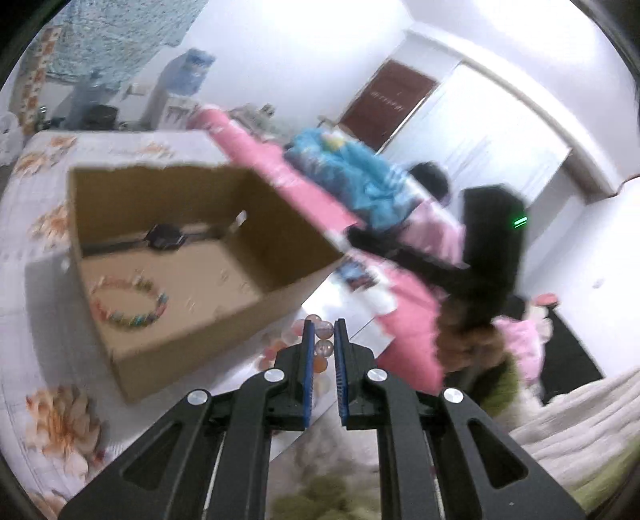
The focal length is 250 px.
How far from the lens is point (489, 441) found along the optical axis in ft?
0.147

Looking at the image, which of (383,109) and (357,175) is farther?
(383,109)

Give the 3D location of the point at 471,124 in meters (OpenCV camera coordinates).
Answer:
(1.639, -1.586, 1.947)

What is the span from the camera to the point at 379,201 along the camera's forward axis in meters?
0.790

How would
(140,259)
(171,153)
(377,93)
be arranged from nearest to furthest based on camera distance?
(140,259) → (171,153) → (377,93)

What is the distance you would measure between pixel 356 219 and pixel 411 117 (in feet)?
7.919

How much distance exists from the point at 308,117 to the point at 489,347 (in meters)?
3.039

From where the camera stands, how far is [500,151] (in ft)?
5.998

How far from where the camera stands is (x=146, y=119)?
4.498 ft

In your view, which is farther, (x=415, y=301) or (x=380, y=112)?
(x=380, y=112)

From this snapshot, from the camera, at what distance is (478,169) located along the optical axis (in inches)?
79.53

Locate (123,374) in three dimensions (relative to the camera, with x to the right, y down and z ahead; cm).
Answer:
(-12.7, 6.7, 10.9)

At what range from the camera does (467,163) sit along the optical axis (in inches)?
81.70

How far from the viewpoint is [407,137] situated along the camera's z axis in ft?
7.833

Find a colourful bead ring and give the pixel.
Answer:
(130,298)

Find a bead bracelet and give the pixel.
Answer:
(323, 347)

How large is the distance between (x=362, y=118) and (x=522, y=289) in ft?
9.183

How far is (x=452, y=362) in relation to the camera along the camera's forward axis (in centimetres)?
19.5

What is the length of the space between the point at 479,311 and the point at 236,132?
0.832 m
